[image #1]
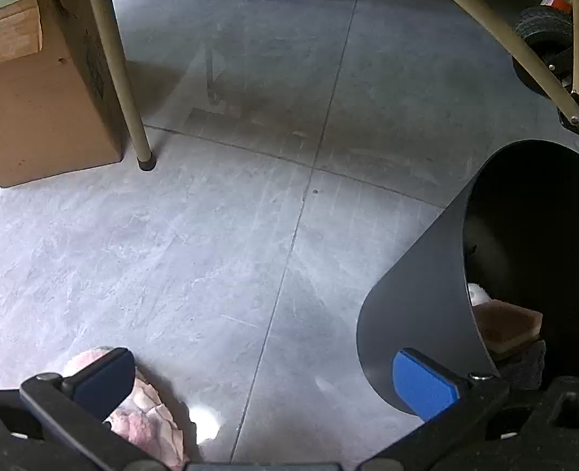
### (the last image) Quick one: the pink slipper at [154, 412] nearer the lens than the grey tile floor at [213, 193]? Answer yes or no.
yes

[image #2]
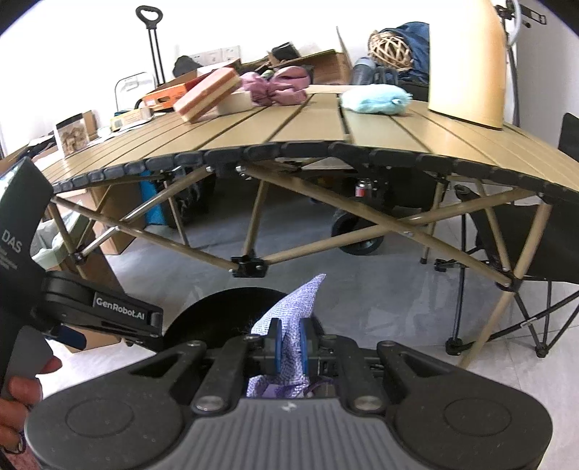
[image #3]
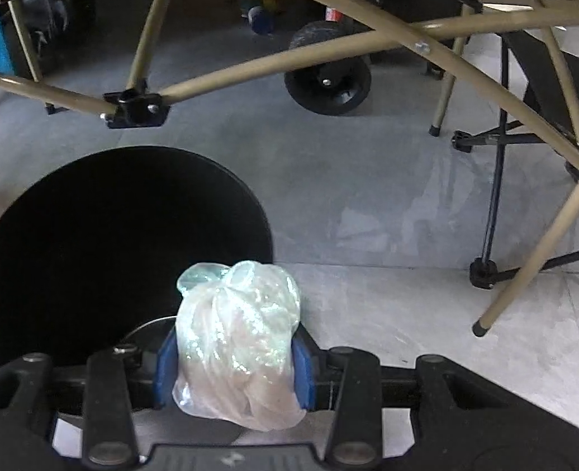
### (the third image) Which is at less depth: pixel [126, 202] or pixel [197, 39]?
Pixel [126, 202] is closest.

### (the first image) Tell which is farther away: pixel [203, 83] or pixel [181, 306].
Pixel [203, 83] is further.

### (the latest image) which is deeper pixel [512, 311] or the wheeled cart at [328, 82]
The farther one is the wheeled cart at [328, 82].

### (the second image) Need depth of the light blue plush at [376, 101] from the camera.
It's roughly 275 millimeters from the lens.

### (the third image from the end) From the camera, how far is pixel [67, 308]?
Somewhere near 453 millimeters.

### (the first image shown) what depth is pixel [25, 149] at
Maybe 443 millimeters.

